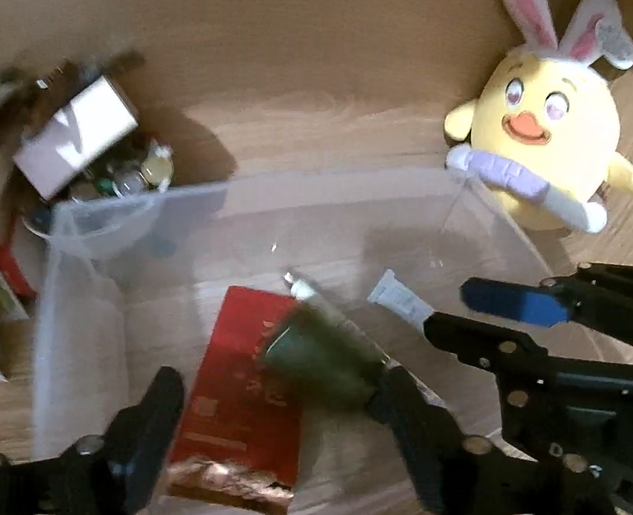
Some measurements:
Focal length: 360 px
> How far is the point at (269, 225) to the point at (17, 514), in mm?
Somewhere around 186 millimeters.
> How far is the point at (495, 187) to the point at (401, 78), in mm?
Somewhere around 131 millimeters.
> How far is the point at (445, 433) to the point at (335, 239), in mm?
Somewhere around 172 millimeters.
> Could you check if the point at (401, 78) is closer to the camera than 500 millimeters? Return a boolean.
true
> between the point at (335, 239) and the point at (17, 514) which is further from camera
Probably the point at (335, 239).
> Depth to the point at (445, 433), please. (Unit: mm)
Somewhere near 79 millimeters.
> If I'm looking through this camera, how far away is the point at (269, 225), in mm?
Estimated at 209 millimeters.
